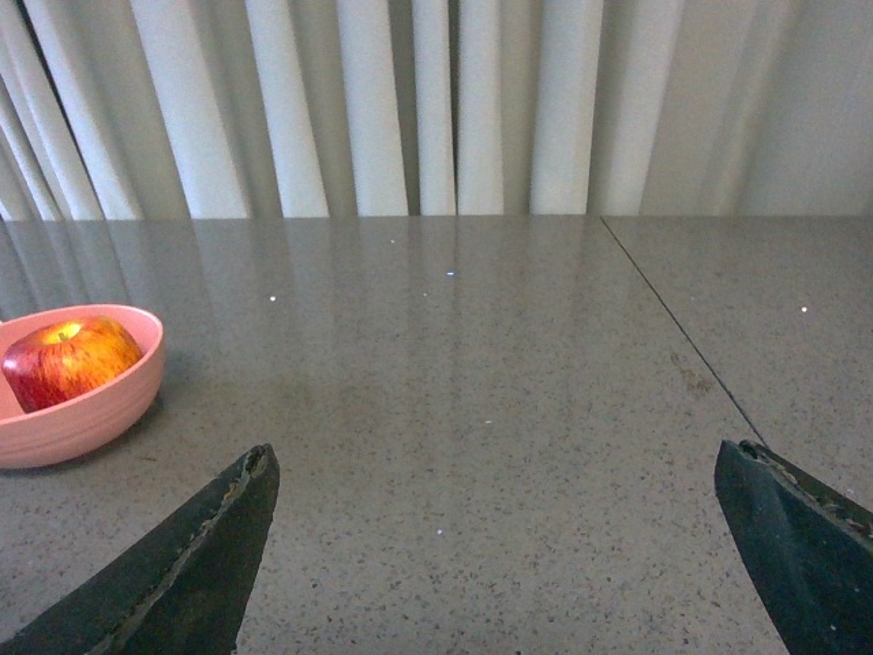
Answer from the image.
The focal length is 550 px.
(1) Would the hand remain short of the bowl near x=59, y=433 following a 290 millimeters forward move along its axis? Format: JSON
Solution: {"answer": false}
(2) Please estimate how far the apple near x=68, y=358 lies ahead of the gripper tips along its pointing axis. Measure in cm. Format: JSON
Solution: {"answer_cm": 18.9}
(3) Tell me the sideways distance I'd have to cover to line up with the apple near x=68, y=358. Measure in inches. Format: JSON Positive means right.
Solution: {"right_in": -8.8}
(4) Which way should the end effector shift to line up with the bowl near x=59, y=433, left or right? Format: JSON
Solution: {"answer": "left"}
